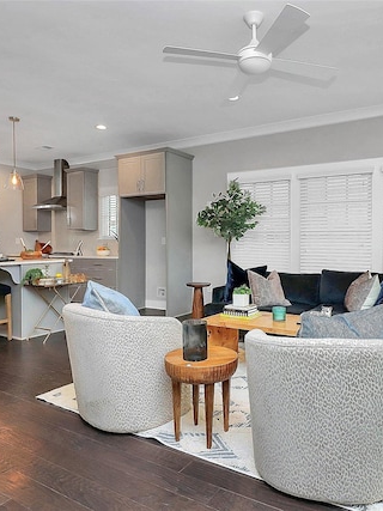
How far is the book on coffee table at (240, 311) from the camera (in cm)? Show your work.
Edge pixels: (222, 310), (259, 312)
Physical span ≈ 33.2 cm
Apparent span = √((259 - 222)² + (312 - 310)²) = 37 px
Focal length ≈ 390 px
Depth = focal length · physical span / apparent span = 390 · 33.2 / 37 = 349.9 cm
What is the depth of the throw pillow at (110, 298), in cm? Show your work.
Edge pixels: (82, 300), (139, 314)
Physical span ≈ 37.0 cm
Apparent span = √((139 - 82)² + (314 - 300)²) = 59 px
Depth = focal length · physical span / apparent span = 390 · 37.0 / 59 = 244.6 cm
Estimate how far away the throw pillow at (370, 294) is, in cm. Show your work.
Edge pixels: (377, 275), (364, 309)
Physical span ≈ 36.3 cm
Apparent span = √((377 - 364)² + (309 - 275)²) = 36 px
Depth = focal length · physical span / apparent span = 390 · 36.3 / 36 = 393.2 cm
